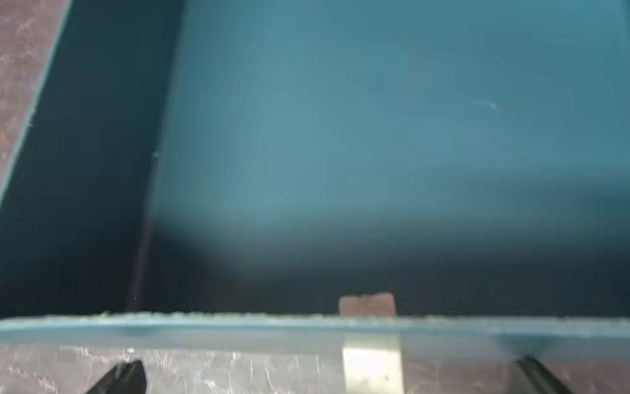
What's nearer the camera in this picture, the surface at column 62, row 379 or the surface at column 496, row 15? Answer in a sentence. Pretty sure it's the surface at column 496, row 15.
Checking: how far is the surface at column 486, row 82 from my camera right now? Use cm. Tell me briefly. Estimated at 14.5 cm.
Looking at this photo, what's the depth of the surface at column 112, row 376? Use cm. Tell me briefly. Roughly 9.3 cm from the viewpoint.
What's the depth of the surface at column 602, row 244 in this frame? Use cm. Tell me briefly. Looks like 12.5 cm.
